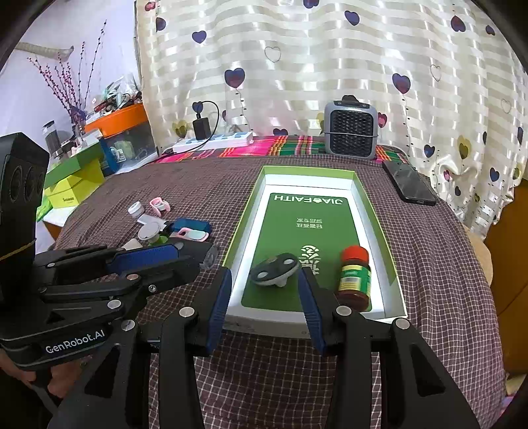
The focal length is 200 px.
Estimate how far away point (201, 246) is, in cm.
20.9
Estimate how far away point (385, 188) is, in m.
0.306
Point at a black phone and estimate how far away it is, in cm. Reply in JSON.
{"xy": [409, 186], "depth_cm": 29.0}
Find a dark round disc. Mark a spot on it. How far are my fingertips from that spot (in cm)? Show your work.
Where the fingertips would meet: at (264, 277), depth ≈ 12.9 cm
Dark round disc: at (275, 270), depth ≈ 17.1 cm
Forward = object depth − fingertip depth = 17.1 − 12.9 = 4.2 cm
Right of the fingertips ≈ 0.9 cm
Down from the fingertips ≈ 0.5 cm
Distance = √(forward² + right² + down²) = √(4.2² + 0.9² + 0.5²) = 4.3 cm
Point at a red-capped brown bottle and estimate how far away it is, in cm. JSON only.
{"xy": [354, 276], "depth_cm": 14.4}
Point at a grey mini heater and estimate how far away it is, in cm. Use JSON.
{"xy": [350, 129], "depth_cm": 36.2}
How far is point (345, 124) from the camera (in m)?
0.361
